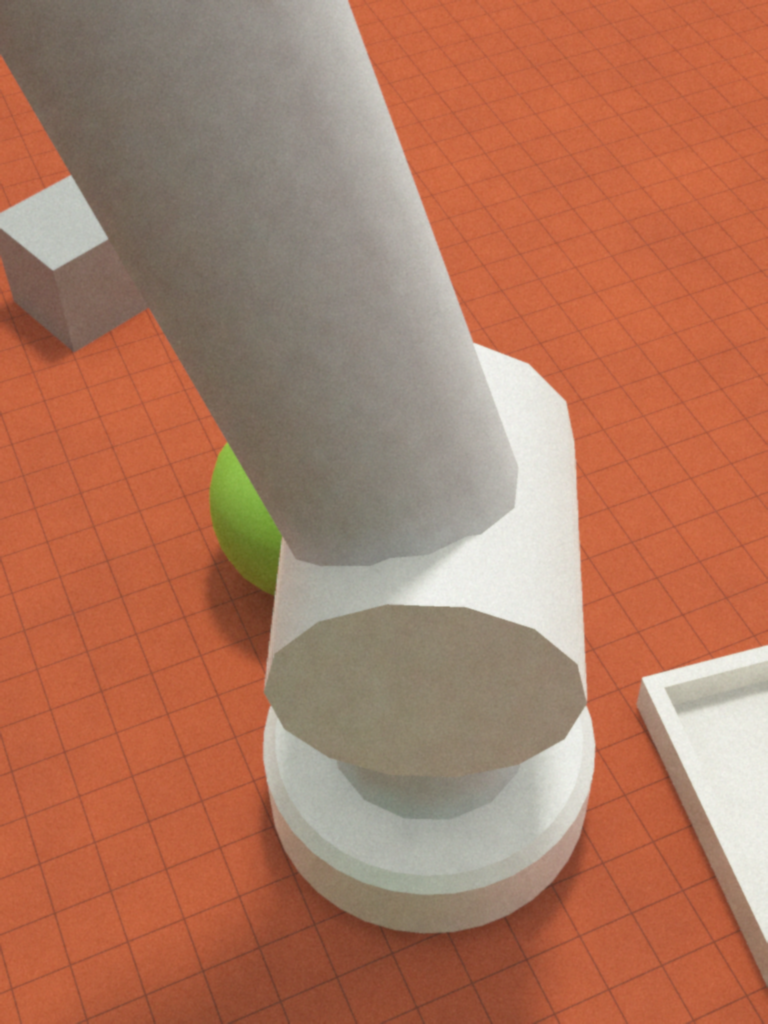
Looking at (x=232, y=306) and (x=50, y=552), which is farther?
(x=50, y=552)

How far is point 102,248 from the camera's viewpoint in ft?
1.903

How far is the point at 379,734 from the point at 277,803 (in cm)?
8.2

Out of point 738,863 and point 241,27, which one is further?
point 738,863

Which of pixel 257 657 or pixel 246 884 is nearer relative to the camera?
pixel 246 884

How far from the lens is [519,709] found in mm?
350

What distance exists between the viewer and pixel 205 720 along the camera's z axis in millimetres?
487

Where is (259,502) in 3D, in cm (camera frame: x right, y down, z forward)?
(-4.1, -0.3, 47.2)

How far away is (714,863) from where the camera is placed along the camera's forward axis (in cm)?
44.6

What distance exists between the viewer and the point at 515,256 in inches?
25.03

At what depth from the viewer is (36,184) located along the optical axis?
0.676m

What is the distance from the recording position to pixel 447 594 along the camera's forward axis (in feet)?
1.051

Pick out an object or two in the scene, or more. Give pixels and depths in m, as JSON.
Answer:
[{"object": "block", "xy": [65, 266], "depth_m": 0.571}]

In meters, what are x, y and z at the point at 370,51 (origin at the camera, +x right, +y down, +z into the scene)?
(-0.007, -0.238, 0.740)

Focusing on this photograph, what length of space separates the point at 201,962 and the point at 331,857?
0.055 metres

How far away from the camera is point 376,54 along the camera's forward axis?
73.8cm

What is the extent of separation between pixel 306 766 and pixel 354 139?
0.749 ft

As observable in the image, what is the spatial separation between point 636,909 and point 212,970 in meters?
0.130
